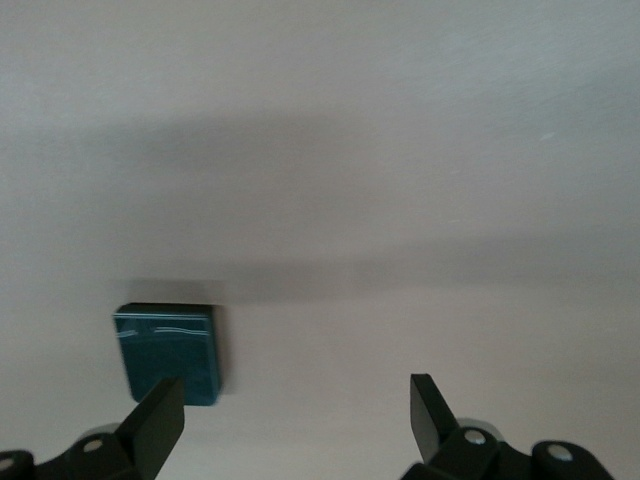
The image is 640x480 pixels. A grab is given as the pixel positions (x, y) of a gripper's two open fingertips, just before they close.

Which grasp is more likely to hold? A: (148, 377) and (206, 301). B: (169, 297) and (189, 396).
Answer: B

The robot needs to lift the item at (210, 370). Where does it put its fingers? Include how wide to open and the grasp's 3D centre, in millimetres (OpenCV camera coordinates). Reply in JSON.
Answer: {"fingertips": [[133, 286], [177, 375]], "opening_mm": 81, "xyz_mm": [-127, 70, 295]}

